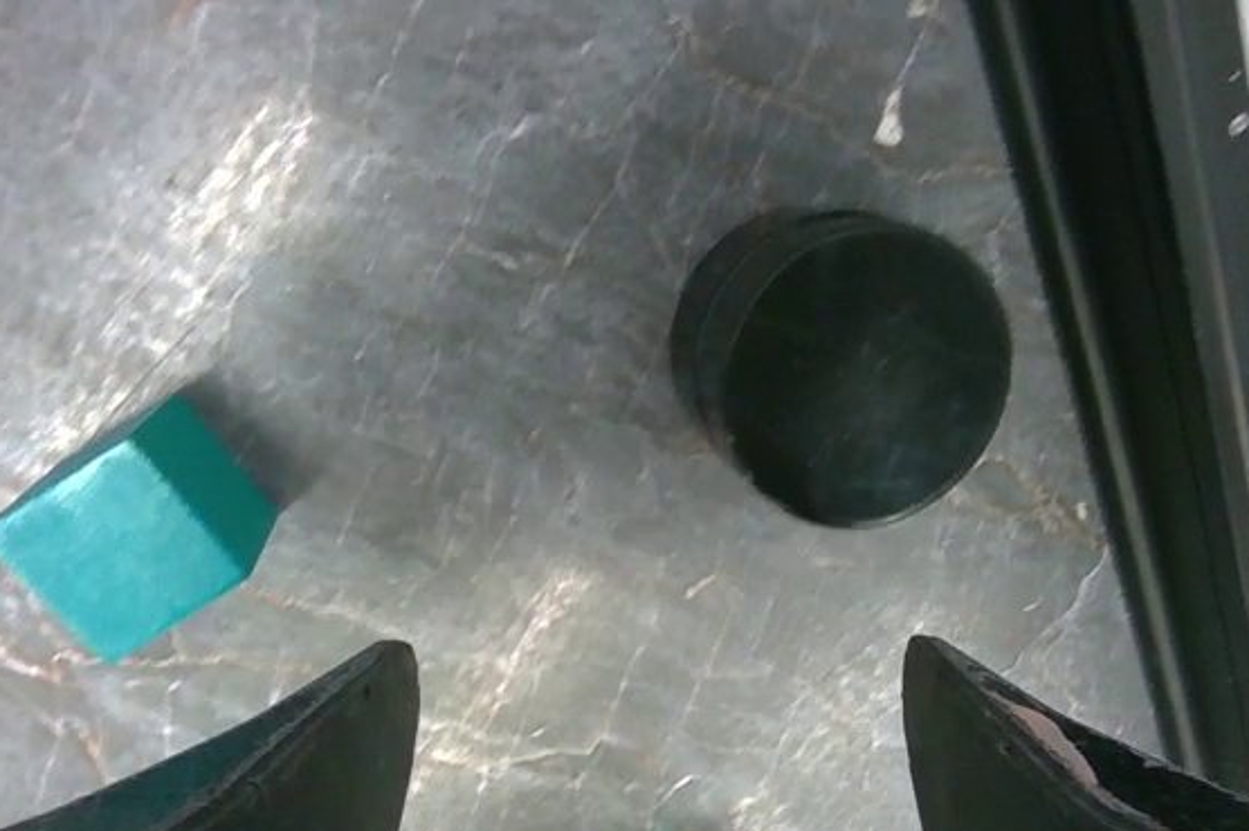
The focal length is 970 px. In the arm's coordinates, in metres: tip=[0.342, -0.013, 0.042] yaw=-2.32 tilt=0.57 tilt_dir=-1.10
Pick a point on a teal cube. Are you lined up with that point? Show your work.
Teal cube: pixel (133, 533)
Spot straight below the gripper: (620, 587)
Error right in the image ≈ -0.071 m
Error up in the image ≈ 0.025 m
Image right, in the arm's axes = (cos(yaw), sin(yaw)) = (cos(-2.32), sin(-2.32)) = (-0.681, -0.732)
Image up, in the arm's axes = (-sin(yaw), cos(yaw)) = (0.732, -0.681)
Move = error right · image right + error up · image up = -0.071 · (-0.681, -0.732) + 0.025 · (0.732, -0.681) = (0.067, 0.035) m
Target = tip + move = (0.342, -0.013) + (0.067, 0.035) = (0.409, 0.022) m
Distance to move = √(0.067² + 0.035²) = 0.076 m
Lined up (within 0.02 m)? 0.076 ≥ 0.02, so no
